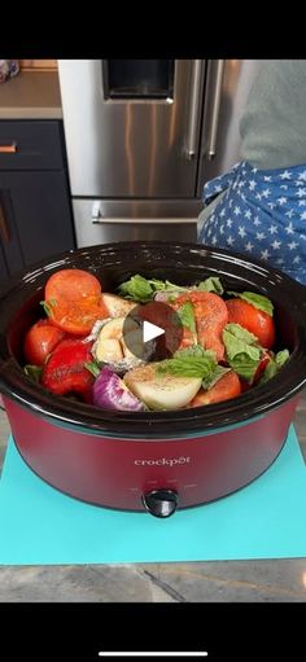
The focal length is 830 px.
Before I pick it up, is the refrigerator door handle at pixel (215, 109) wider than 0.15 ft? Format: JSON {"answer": false}
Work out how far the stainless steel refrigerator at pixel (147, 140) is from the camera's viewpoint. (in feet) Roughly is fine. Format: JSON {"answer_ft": 8}
